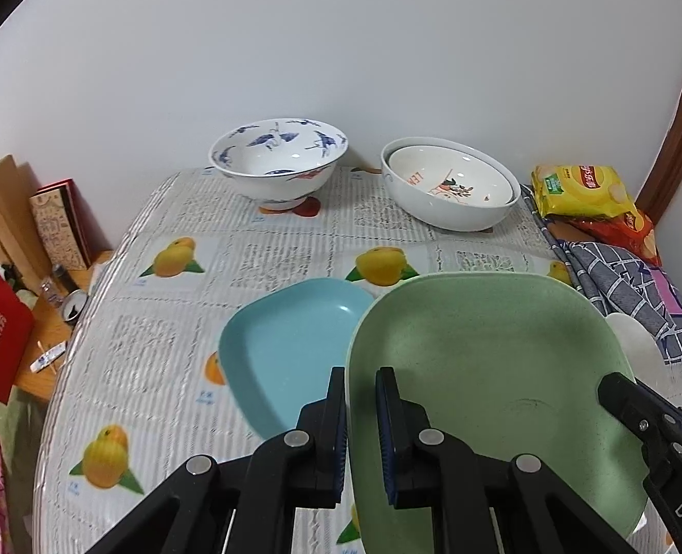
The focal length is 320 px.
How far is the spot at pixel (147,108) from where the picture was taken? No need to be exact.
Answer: 16 inches
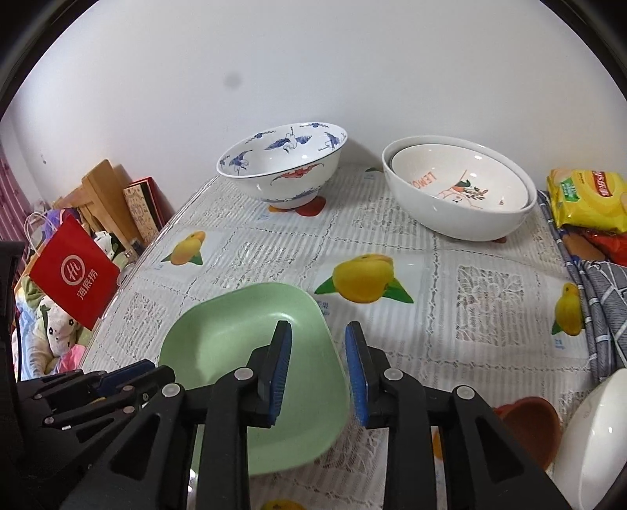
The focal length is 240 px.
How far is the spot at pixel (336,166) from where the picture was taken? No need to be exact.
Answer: 11 inches
